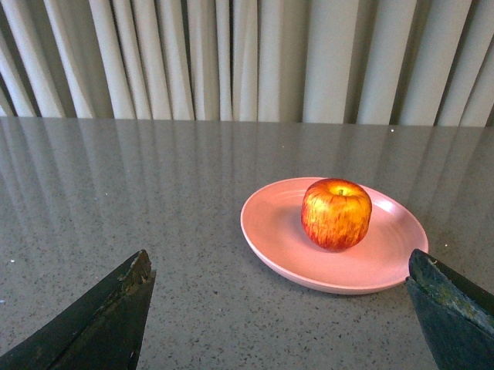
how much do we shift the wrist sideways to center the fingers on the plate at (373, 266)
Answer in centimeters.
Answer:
11.7cm right
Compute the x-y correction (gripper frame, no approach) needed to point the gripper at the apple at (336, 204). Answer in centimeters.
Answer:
7.7cm right, 8.9cm down
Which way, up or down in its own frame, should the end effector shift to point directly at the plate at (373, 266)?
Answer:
Down
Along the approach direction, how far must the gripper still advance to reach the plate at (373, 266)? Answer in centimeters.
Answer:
Approx. 14.9cm
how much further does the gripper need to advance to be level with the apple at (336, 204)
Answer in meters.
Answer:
Approx. 0.168m
